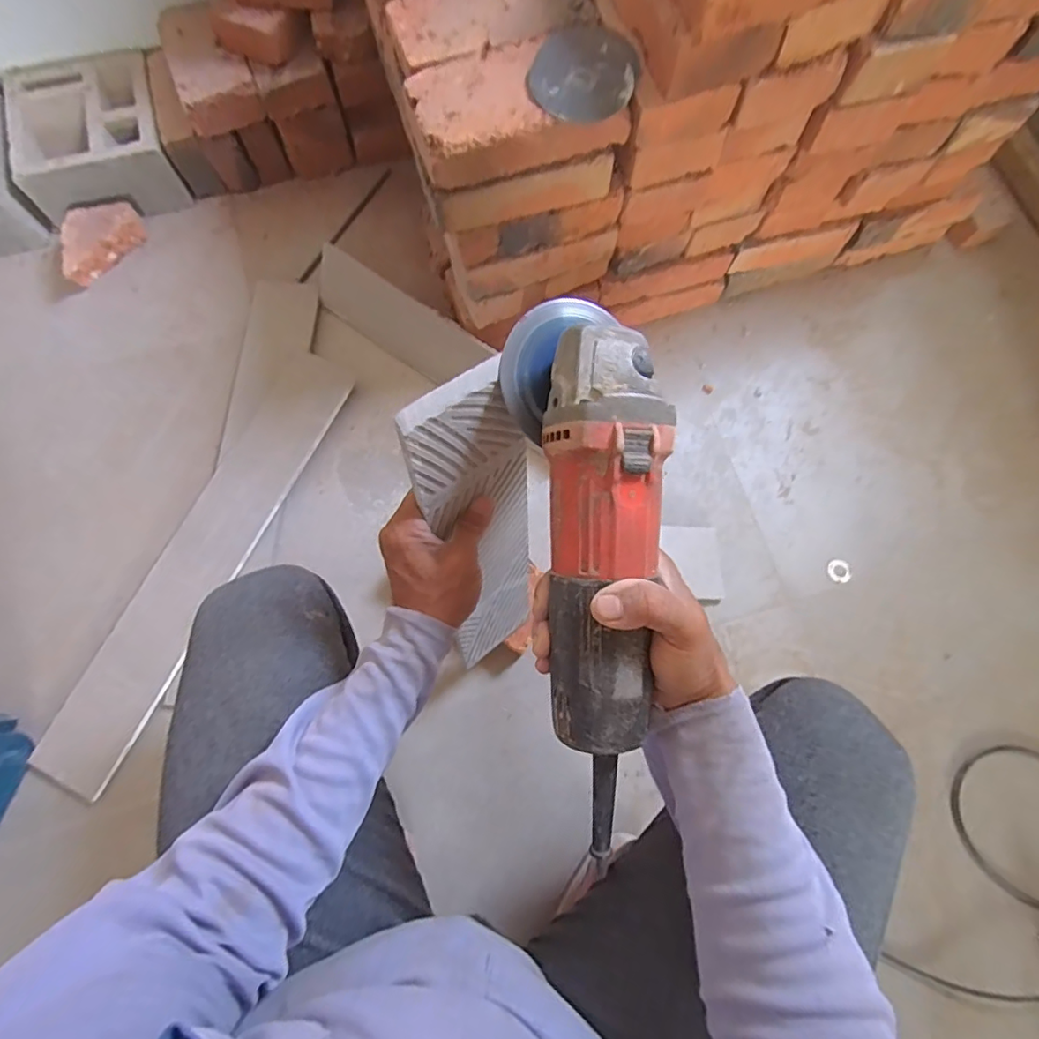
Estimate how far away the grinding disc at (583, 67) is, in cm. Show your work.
Edge pixels: (526, 75), (639, 75)
True size ~ 10.3 cm
Apparent size = 639 - 526 = 113 px
Focal length ~ 550 px
Distance from the camera = focal length * true size / apparent size = 550 * 10.3 / 113 = 50.1 cm
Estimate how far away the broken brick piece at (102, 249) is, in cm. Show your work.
Edge pixels: (59, 236), (146, 236)
True size ~ 13.2 cm
Apparent size = 146 - 59 = 87 px
Distance from the camera = focal length * true size / apparent size = 550 * 13.2 / 87 = 83.4 cm
